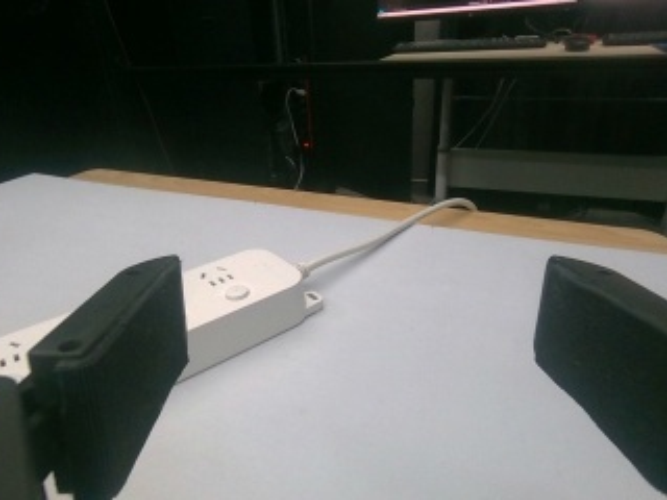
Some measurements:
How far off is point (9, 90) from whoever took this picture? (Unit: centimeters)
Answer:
109.9 cm.
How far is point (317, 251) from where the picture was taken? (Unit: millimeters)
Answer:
400 mm.
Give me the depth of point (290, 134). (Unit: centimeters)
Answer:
216.7 cm.
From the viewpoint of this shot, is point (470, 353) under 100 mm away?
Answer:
No.
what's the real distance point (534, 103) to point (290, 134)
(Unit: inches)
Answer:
42.0 in.
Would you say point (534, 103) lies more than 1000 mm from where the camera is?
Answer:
Yes.
